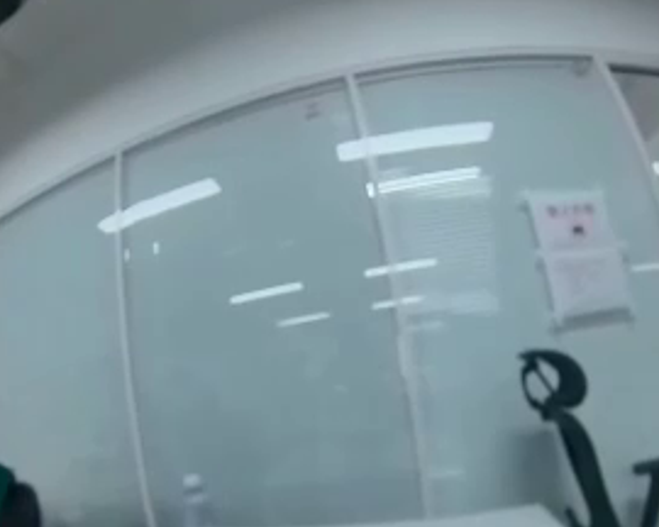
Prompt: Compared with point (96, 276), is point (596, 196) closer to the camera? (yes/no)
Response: Yes.

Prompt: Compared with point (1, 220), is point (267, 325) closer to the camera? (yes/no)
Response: Yes.

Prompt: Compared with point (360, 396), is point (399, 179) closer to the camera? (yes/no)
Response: No.

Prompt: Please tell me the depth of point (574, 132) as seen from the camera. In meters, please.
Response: 1.37 m.

